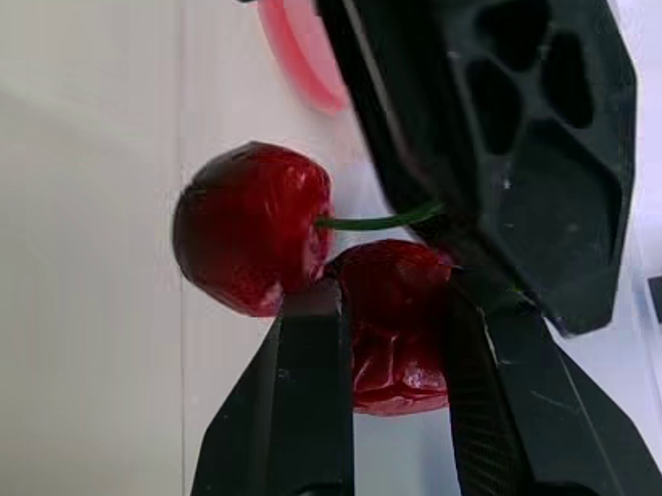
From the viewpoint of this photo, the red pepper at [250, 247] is 10.3 centimeters away.
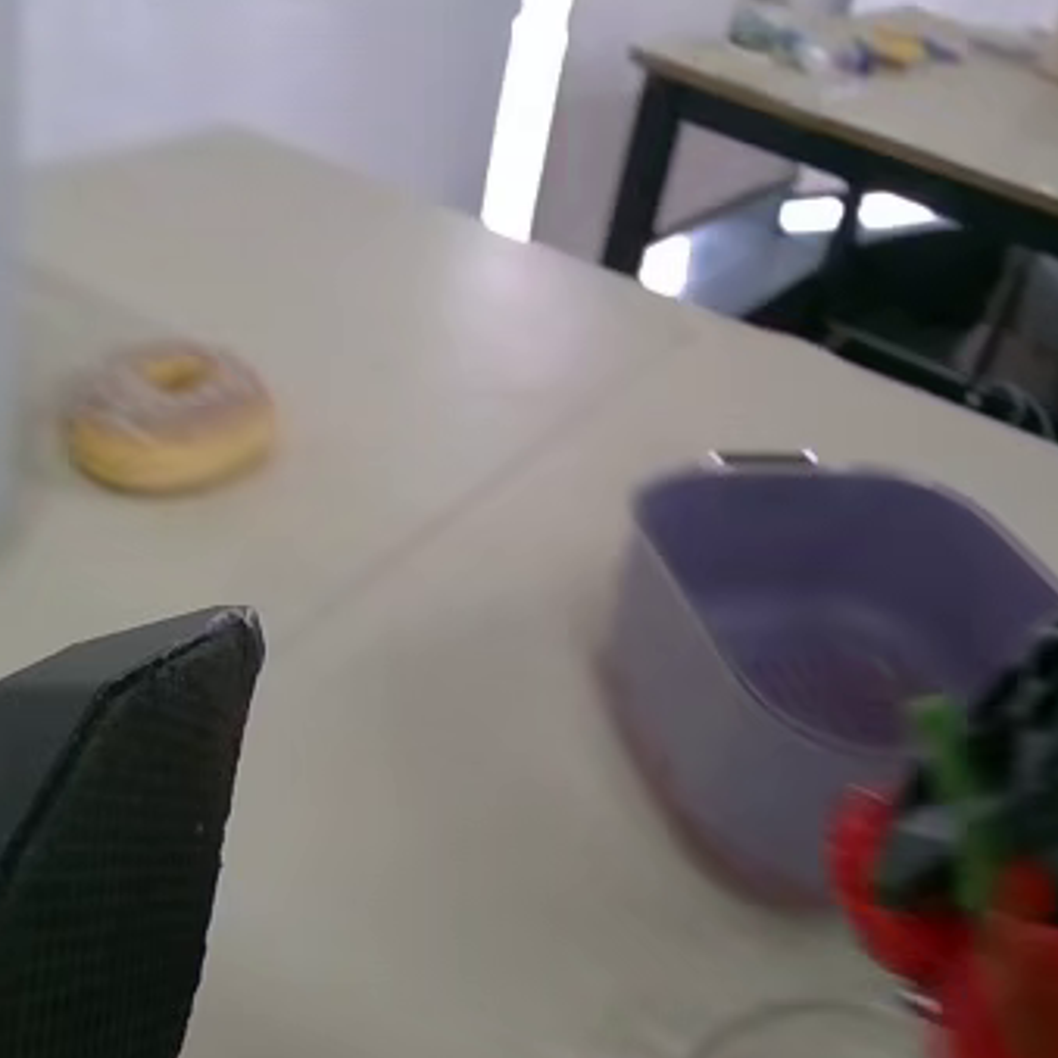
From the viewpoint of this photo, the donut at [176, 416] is 47.7 centimeters away.
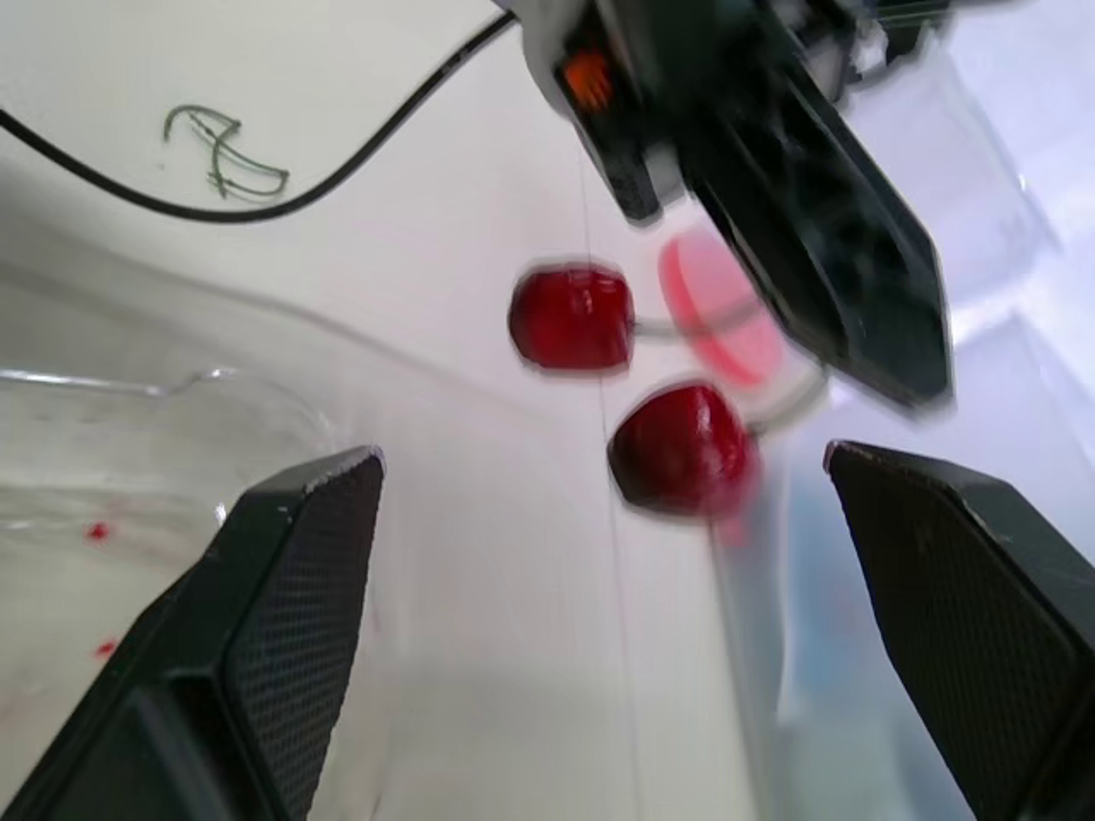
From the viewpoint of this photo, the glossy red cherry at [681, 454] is 12.0 centimeters away.
